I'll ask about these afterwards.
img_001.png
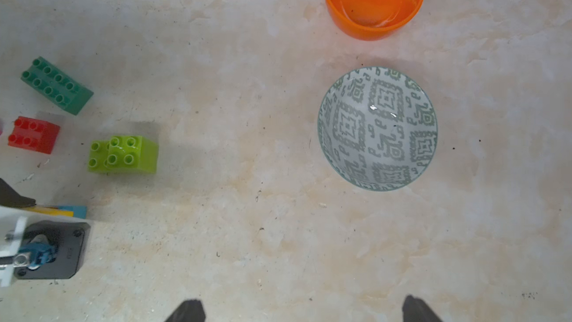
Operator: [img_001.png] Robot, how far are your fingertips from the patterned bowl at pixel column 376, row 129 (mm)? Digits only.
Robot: 250
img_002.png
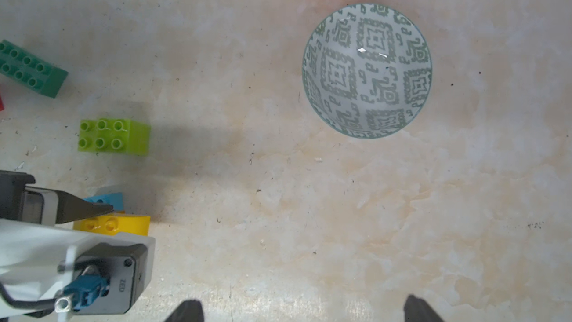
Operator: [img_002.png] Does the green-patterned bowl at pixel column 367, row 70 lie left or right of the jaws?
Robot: right
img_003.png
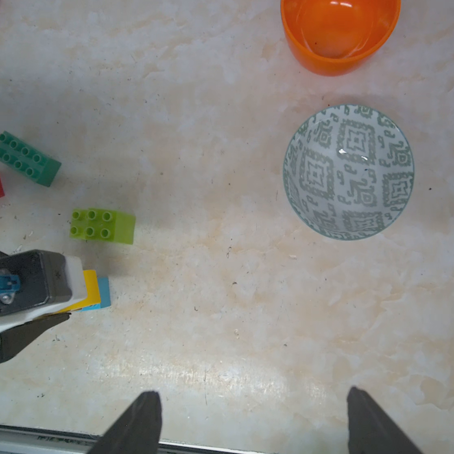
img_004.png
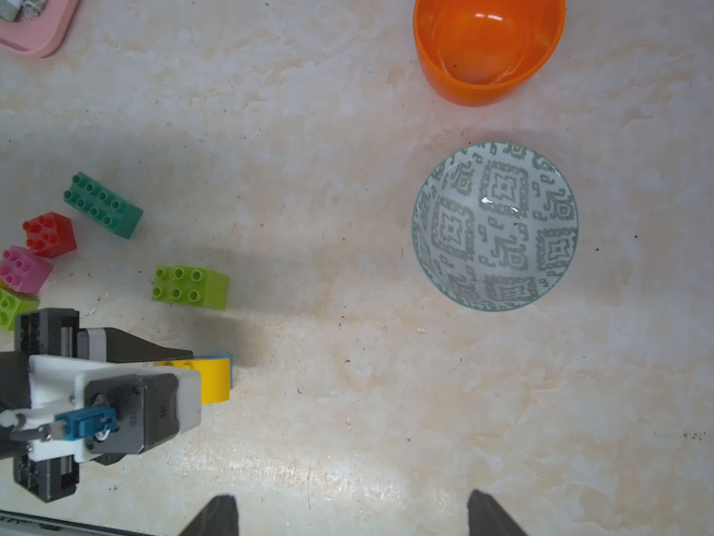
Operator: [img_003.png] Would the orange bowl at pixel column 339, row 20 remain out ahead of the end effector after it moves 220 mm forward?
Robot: yep
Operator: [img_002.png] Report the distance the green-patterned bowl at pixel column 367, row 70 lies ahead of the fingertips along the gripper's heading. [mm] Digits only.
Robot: 236
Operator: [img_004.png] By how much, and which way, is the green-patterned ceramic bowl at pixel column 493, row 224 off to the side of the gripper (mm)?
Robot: 112 to the right
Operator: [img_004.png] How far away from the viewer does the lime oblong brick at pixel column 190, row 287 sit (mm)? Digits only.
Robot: 291
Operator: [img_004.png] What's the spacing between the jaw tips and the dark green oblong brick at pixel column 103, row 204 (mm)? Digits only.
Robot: 353
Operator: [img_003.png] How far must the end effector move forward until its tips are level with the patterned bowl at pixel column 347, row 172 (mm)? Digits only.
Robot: 219
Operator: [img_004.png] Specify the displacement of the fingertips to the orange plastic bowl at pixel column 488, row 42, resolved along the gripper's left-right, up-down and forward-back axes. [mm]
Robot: 109 to the right, 149 up, 285 forward
